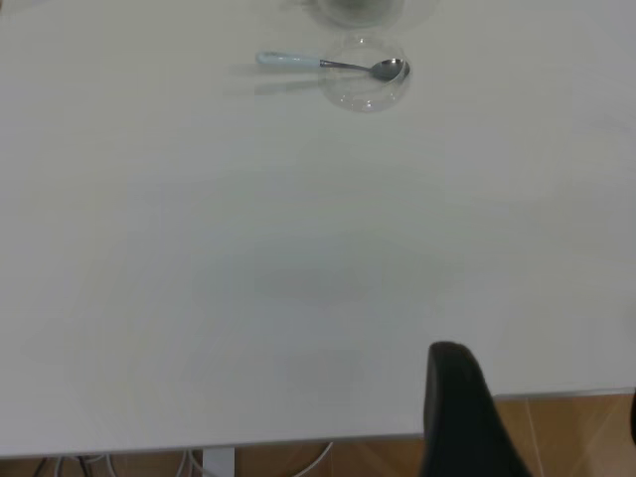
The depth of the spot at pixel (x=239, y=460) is 50 inches.
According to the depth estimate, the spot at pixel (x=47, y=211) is 21 inches from the camera.
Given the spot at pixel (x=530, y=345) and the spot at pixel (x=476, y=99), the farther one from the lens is the spot at pixel (x=476, y=99).
